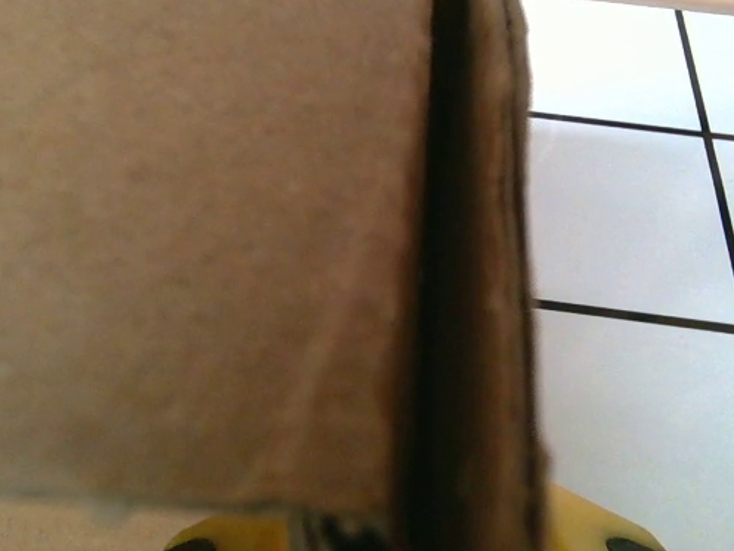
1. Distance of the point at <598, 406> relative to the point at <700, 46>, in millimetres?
Approximately 212 millimetres.
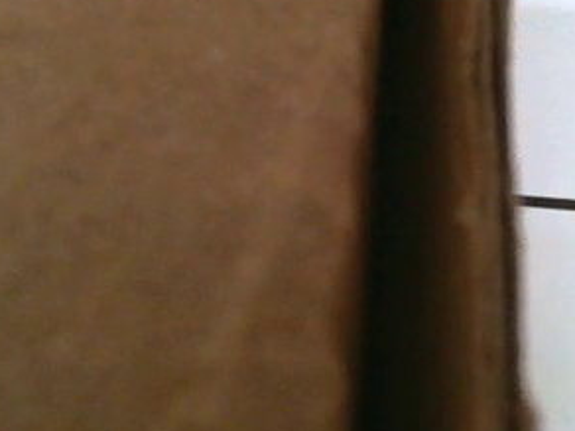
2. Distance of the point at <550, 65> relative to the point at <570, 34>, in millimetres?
Approximately 18 millimetres.
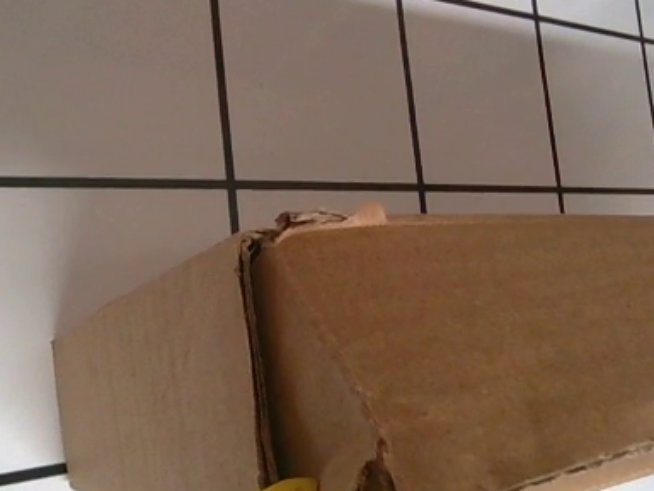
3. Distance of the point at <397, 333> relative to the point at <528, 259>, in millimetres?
Approximately 36 millimetres.
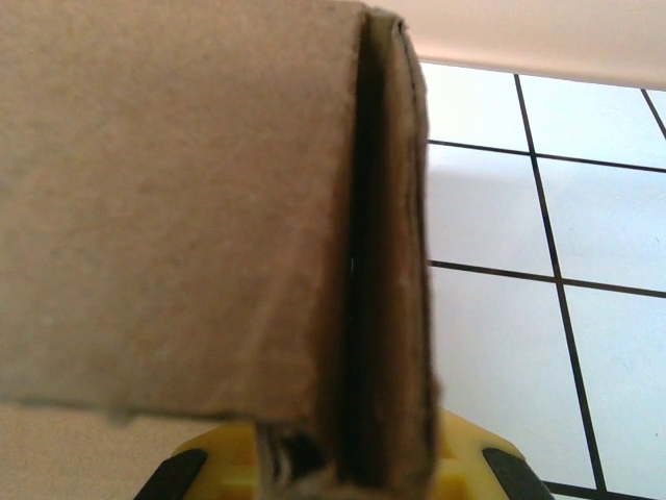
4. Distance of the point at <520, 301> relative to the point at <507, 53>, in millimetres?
Approximately 244 millimetres.
